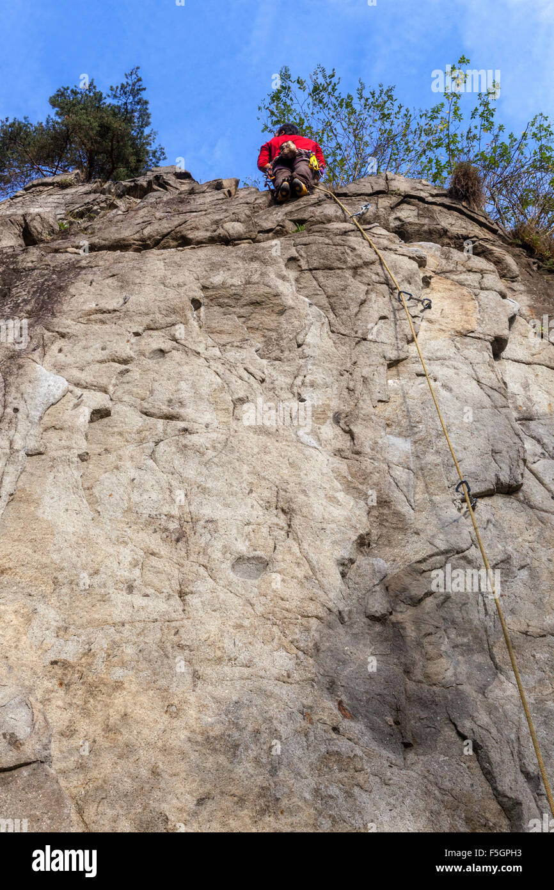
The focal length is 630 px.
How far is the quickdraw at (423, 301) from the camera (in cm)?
686.3
